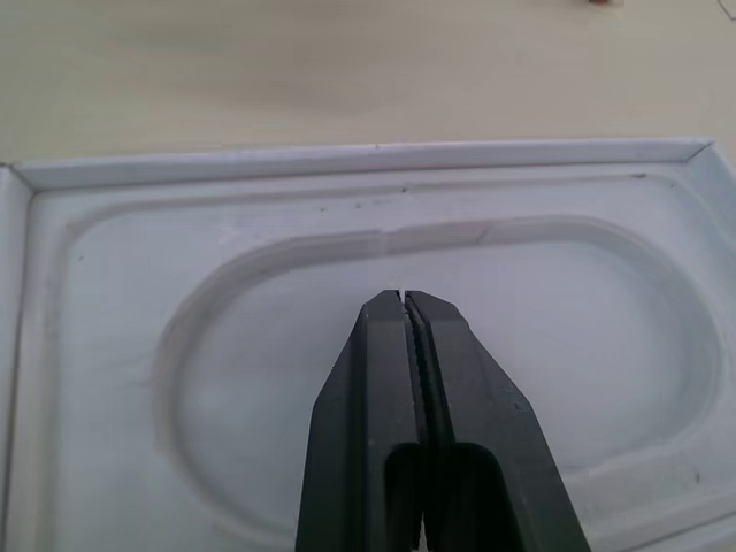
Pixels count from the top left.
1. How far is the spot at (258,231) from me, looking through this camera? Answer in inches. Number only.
4.0
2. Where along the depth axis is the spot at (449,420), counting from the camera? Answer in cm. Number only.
6.1
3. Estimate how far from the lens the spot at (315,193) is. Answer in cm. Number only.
10.9
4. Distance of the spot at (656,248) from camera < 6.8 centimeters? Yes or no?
No.
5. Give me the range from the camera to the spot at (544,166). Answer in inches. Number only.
5.0
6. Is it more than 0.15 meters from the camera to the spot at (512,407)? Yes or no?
No.
